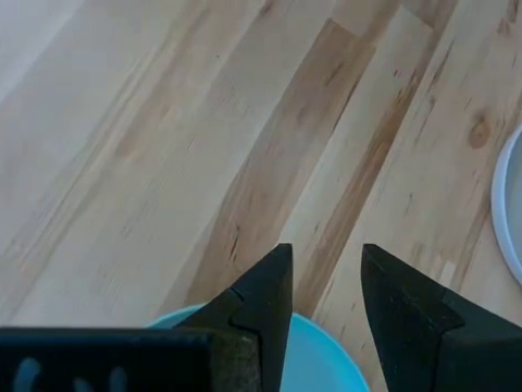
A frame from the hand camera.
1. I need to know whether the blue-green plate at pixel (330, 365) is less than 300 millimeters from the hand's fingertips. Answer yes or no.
yes
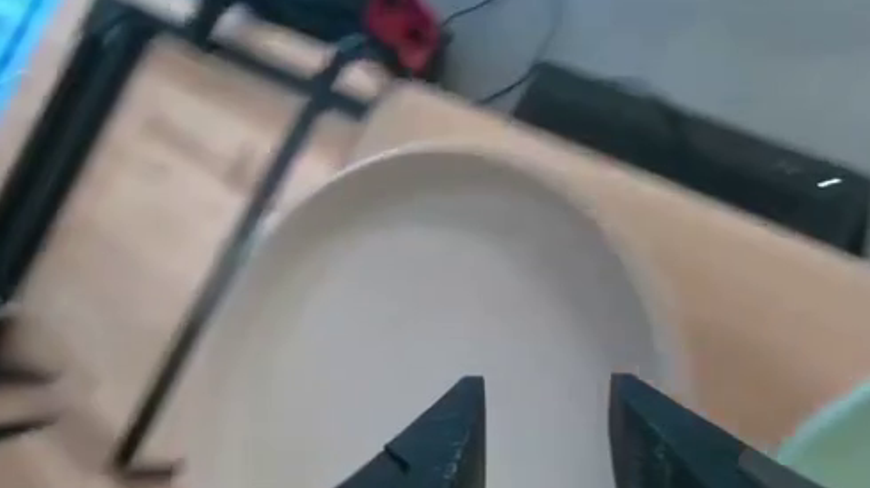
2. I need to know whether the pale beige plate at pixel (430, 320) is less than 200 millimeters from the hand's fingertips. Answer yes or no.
yes
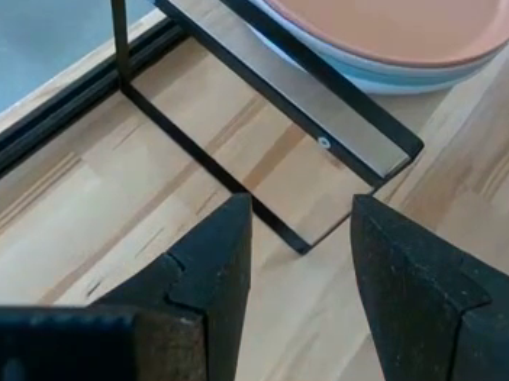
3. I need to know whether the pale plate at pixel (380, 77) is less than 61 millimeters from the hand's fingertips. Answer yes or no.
no
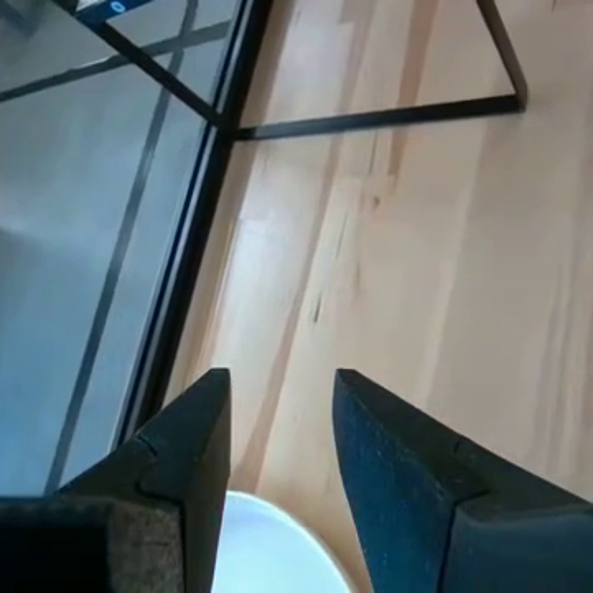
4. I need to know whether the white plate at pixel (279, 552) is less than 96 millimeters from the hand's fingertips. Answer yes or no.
no
